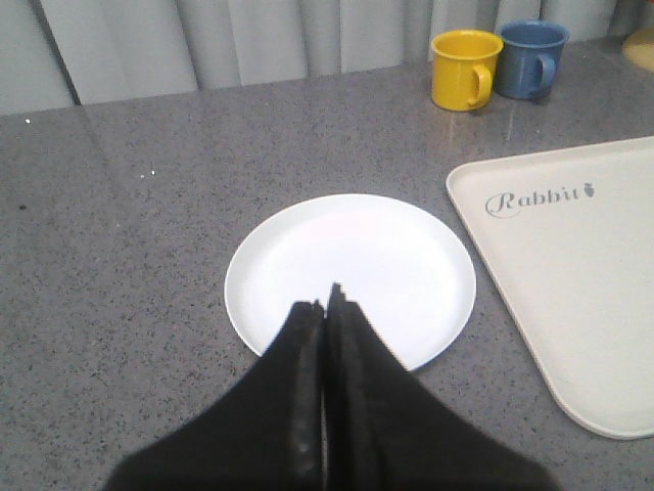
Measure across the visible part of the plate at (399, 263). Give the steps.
Real size ≈ 18.6 cm
Edge pixels: (229, 266), (476, 290)
Apparent size = √((476 − 229)² + (290 − 266)²) = 248 px
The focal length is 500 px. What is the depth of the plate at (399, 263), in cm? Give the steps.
Depth = focal length × real size ÷ apparent size = 500 × 18.6 ÷ 248 = 37.5 cm
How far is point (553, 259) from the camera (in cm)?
38.9
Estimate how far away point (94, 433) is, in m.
0.318
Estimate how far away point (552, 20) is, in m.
0.669
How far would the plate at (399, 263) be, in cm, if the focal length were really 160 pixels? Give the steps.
Depth = focal length × real size ÷ apparent size = 160 × 18.6 ÷ 248 = 12.0 cm
